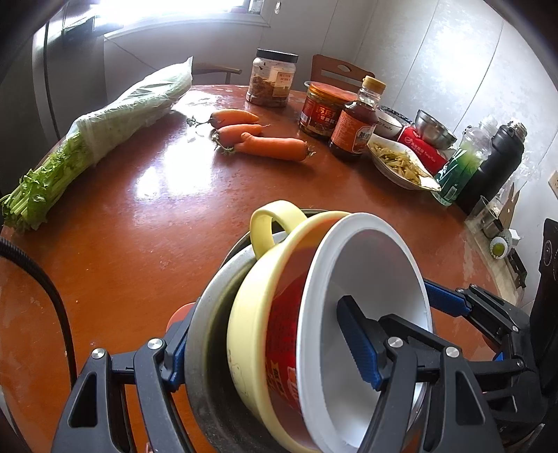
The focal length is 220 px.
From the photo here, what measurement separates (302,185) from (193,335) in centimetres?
22.9

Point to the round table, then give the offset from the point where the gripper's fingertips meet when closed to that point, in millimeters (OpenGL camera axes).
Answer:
(147, 250), offset (-118, 28, -39)

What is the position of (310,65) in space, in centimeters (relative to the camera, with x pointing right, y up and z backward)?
(20.6, 109.2, -96.4)

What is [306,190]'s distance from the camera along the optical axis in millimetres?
260

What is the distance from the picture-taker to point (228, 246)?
0.191 meters

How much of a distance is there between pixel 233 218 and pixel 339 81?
118.9 centimetres

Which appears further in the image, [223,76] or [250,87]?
[223,76]

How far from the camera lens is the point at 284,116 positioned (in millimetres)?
394

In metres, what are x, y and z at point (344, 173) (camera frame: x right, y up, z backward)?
(0.103, 0.107, -0.305)

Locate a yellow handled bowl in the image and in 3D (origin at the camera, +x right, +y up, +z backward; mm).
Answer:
(254, 313), at (-7, -22, -64)

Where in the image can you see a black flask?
(495,167)

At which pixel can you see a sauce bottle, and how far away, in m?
(354, 128), 0.277 m

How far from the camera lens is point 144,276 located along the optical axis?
0.510ft

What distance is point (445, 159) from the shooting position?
0.342 metres

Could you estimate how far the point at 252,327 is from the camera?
2.41 inches

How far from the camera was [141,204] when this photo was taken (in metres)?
0.195

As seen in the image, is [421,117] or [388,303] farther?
[421,117]

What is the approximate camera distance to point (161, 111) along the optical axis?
0.946ft

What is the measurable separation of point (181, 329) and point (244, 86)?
641 mm

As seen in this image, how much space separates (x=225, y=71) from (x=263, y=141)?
3.330ft

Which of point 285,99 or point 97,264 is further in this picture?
point 285,99
